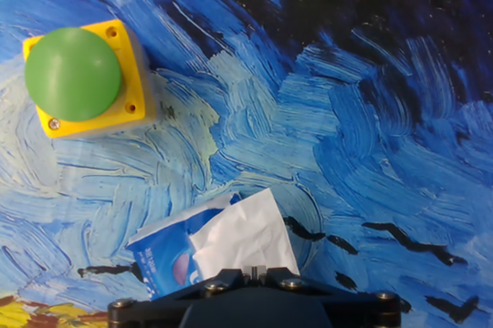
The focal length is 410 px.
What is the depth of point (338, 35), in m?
0.351
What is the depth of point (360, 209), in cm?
35.4
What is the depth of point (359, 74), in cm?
35.2
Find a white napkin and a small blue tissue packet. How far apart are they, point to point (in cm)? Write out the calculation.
White napkin: at (242, 240), depth: about 29.8 cm
Small blue tissue packet: at (161, 247), depth: about 30.1 cm
Gap in the image plane: about 5.9 cm
Depth gap = 30.1 - 29.8 = 0.3 cm
Distance = sqrt(gap in the image plane^2 + depth gap^2) = sqrt(5.9^2 + 0.3^2) = 5.9 cm
